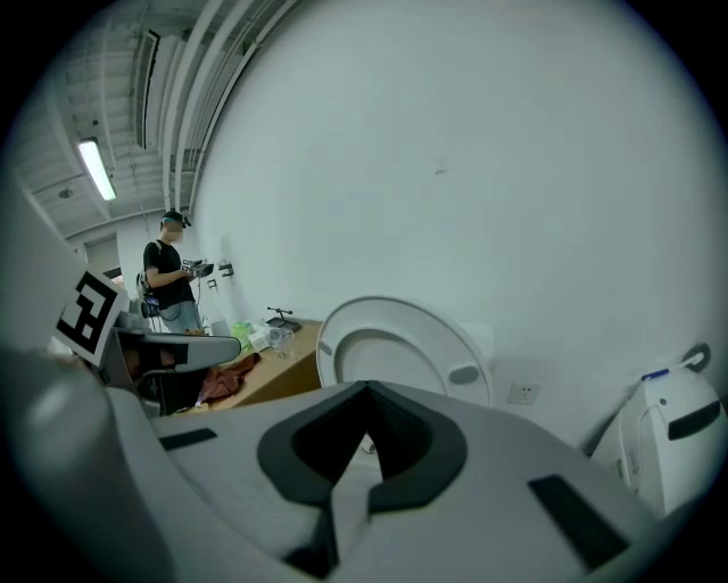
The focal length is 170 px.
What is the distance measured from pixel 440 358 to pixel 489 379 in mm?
75

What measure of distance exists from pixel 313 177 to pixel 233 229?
0.946 m

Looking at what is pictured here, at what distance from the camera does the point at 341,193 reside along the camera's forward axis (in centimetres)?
48.8

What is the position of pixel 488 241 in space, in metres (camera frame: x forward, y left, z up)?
(0.324, -0.270, 0.118)

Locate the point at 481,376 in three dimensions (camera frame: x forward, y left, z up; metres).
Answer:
(0.194, -0.156, -0.109)

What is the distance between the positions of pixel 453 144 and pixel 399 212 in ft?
0.689

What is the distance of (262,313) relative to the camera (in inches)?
41.67

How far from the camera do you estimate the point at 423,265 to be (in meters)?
0.425

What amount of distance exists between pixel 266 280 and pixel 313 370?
65.8 cm

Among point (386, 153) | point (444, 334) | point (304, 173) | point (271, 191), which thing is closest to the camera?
point (444, 334)

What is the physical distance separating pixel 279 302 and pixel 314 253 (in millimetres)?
425

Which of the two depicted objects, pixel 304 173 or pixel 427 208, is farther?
pixel 304 173

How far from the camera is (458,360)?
210 millimetres

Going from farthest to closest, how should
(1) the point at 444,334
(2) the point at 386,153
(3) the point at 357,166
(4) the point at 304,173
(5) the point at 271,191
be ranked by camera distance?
(5) the point at 271,191 → (4) the point at 304,173 → (3) the point at 357,166 → (2) the point at 386,153 → (1) the point at 444,334

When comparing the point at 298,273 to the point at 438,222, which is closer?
the point at 438,222

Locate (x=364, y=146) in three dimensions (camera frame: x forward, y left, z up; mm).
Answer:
(398, 4, 421)

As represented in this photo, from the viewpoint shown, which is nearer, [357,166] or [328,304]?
[357,166]

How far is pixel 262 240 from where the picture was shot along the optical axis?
0.831 m

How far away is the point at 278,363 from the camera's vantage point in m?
0.465

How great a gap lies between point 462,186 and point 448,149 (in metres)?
0.094

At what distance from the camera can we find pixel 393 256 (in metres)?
0.465

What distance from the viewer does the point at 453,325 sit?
0.210 meters

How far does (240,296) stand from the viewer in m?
1.262
